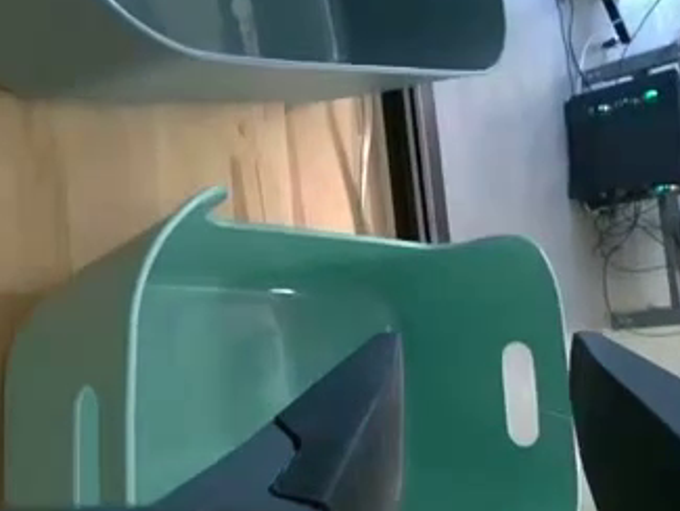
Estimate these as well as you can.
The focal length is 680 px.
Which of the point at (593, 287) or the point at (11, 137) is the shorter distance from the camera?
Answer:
The point at (11, 137)
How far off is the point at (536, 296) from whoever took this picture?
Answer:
15.4 inches
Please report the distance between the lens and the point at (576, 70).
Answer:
114.6 inches
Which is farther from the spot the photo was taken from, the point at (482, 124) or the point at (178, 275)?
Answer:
The point at (482, 124)
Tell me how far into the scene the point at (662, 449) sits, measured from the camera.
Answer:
2.7 inches
